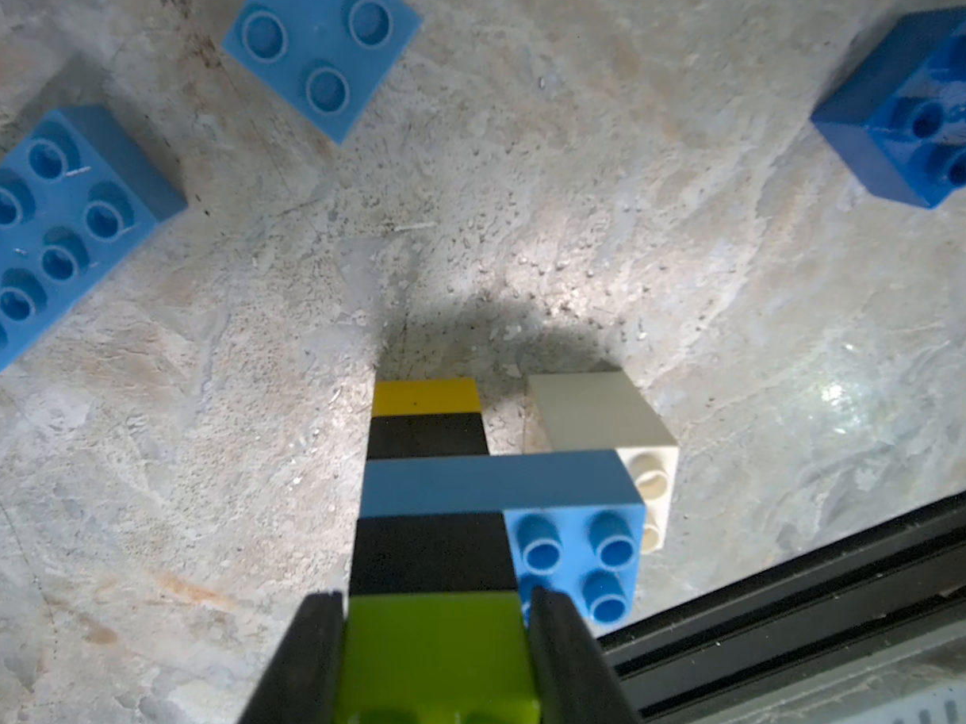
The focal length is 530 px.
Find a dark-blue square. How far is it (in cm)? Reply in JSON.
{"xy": [928, 105], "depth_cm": 11.7}
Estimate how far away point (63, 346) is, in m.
0.152
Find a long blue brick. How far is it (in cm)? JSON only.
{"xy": [38, 236], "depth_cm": 12.1}
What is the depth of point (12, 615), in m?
0.192
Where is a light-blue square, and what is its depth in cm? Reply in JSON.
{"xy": [321, 22], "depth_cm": 10.5}
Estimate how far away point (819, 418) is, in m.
0.170
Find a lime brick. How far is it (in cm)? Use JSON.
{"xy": [435, 653], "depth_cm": 7.3}
